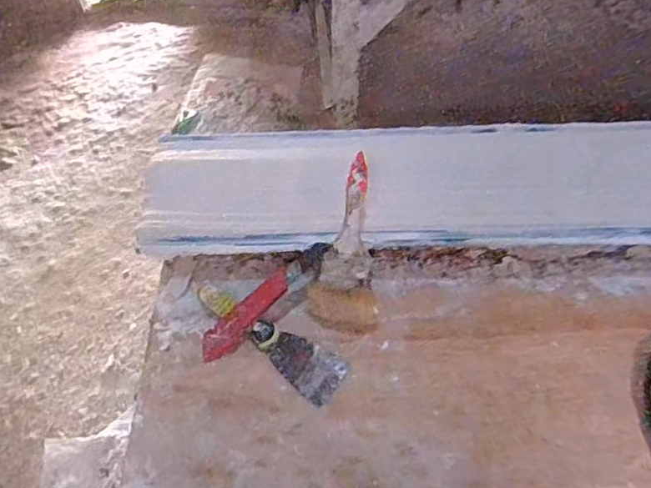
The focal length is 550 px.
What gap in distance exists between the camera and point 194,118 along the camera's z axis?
78.78 inches

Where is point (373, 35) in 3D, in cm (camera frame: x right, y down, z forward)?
(12.7, -57.4, 150.7)

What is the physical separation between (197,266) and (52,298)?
1124mm

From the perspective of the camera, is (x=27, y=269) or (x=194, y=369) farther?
(x=27, y=269)

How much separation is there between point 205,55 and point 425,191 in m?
1.77

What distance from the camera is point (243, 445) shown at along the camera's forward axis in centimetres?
58.5

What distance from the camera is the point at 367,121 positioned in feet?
5.70

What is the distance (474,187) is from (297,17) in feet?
5.41

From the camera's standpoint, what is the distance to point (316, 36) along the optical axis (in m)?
2.08

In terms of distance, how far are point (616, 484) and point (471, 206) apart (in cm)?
33.3

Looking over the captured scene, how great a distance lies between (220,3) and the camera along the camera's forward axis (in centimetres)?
231.1

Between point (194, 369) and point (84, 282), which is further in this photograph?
point (84, 282)

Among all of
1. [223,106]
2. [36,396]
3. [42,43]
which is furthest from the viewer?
[42,43]

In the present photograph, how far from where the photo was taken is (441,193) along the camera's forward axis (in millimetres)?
742

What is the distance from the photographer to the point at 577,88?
171.2 centimetres

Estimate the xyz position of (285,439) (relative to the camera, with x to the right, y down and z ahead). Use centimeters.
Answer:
(-4.4, 20.1, 58.9)

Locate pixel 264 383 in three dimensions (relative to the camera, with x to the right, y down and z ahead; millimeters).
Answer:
(-71, 154, 625)

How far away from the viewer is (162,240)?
665mm

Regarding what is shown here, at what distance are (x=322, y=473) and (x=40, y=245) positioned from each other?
147.7 cm

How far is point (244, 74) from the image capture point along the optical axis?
7.124 feet

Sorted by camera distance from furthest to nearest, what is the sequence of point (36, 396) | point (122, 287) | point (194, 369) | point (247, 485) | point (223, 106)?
1. point (223, 106)
2. point (122, 287)
3. point (36, 396)
4. point (194, 369)
5. point (247, 485)

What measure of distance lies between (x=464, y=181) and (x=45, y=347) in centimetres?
128.2
